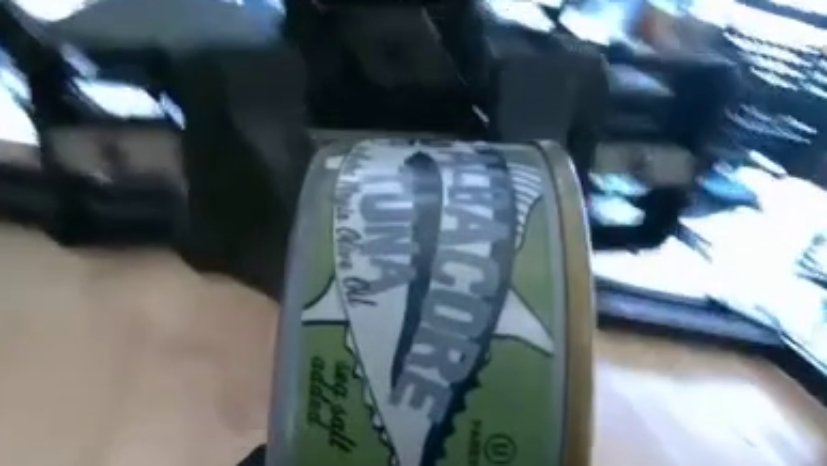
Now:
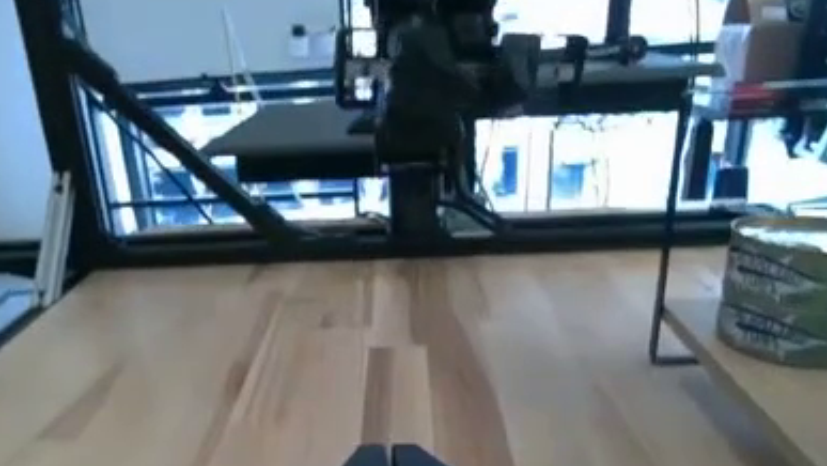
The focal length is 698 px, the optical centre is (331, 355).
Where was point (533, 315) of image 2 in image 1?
hidden
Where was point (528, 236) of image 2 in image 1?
hidden
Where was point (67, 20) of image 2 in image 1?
out of view
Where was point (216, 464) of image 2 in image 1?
out of view
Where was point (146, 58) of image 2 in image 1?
out of view
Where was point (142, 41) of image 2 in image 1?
out of view
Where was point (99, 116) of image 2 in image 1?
out of view
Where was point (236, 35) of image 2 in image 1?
out of view
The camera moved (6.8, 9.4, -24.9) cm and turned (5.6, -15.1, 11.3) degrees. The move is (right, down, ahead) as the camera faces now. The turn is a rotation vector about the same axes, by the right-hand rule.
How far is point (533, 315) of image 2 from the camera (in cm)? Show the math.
Same point in image 1: hidden, so can't triangulate
Estimated depth ≈ 58.6 cm
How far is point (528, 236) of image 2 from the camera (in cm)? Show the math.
Same point in image 1: hidden, so can't triangulate
Estimated depth ≈ 74.2 cm
